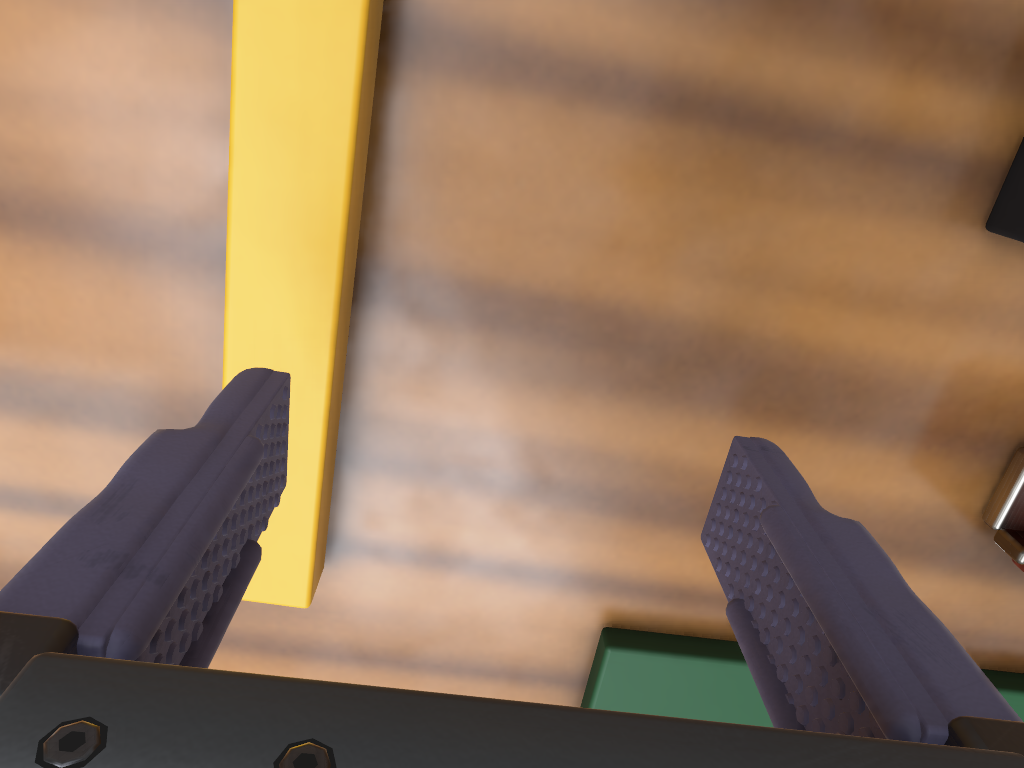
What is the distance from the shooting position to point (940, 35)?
17.9 cm

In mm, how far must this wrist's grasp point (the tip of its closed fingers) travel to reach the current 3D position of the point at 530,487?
81

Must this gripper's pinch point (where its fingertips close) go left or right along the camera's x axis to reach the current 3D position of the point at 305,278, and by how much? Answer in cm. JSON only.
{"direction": "left", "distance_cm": 5.3}

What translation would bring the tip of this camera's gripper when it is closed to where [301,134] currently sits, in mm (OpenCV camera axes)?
(-49, -76, 12)

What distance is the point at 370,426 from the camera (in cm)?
22.1

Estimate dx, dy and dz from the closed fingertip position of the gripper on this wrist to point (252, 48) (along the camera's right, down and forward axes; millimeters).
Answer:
(-58, -93, 4)

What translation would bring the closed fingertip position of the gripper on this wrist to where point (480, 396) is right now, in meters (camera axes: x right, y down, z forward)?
(-0.009, -0.013, 0.065)

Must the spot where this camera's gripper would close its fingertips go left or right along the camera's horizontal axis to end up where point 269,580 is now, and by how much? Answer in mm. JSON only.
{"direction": "left", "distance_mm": 76}

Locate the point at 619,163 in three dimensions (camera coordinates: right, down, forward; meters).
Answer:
(0.030, -0.061, 0.190)

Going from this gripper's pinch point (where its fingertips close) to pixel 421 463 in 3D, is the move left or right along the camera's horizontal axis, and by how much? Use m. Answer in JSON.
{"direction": "left", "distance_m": 0.029}

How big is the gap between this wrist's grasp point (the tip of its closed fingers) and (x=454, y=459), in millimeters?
77

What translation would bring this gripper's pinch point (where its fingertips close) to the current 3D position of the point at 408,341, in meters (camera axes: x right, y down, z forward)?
(-0.031, -0.030, 0.057)

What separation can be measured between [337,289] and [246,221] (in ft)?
0.09

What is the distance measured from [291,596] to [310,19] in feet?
0.54

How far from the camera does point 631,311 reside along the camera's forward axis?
0.680 feet

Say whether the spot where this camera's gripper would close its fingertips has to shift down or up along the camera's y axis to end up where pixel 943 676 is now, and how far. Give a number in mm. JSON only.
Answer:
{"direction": "down", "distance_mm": 21}

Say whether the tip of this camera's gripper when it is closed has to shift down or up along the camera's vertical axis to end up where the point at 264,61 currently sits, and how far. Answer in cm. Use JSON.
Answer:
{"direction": "up", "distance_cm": 9.0}

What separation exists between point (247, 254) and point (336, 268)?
0.02m

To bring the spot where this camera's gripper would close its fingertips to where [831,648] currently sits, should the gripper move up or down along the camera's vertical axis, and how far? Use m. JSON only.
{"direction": "down", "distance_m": 0.023}

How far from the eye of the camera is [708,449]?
22.7 cm
